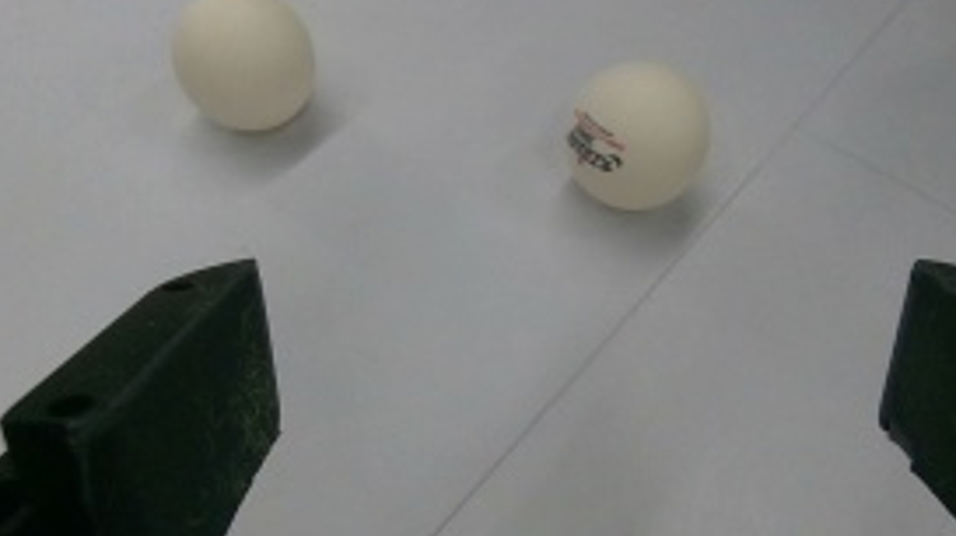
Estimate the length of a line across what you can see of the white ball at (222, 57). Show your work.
True size ≈ 3.8 cm
Edge pixels: (173, 57), (313, 57)
Apparent size = 313 - 173 = 140 px
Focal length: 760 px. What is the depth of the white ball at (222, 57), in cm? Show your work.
Distance = focal length × true size / apparent size = 760 × 3.8 / 140 = 20.6 cm
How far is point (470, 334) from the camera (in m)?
0.200
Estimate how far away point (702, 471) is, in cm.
18.3
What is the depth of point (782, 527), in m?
0.177
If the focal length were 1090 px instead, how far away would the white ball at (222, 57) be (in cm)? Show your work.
Distance = focal length × true size / apparent size = 1090 × 3.8 / 140 = 29.6 cm
